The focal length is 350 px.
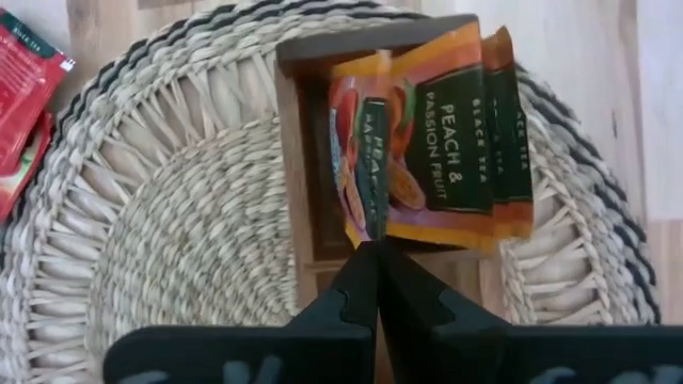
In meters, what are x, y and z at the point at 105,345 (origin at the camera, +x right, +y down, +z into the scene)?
(-0.141, 0.089, 0.203)

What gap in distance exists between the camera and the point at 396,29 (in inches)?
4.50

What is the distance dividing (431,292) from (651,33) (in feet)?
0.643

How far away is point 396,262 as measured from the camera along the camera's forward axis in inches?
3.50

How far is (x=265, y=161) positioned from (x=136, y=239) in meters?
0.089

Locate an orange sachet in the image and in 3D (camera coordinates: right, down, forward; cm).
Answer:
(428,149), at (2.8, -1.5, 11.3)

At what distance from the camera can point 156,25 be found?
19.4 centimetres

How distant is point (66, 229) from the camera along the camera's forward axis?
7.97 inches

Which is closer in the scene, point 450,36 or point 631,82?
point 450,36

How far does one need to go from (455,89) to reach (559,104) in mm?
103

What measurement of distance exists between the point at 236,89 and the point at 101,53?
84mm

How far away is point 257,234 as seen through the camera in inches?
7.51

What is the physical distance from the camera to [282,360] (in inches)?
1.43

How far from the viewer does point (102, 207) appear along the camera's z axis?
20.0 cm

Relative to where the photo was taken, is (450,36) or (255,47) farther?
(255,47)

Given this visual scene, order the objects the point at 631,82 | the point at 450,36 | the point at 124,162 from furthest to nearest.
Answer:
the point at 124,162 → the point at 631,82 → the point at 450,36

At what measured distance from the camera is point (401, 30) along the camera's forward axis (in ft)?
0.373

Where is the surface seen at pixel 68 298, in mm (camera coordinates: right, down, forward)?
(-163, 61, 204)
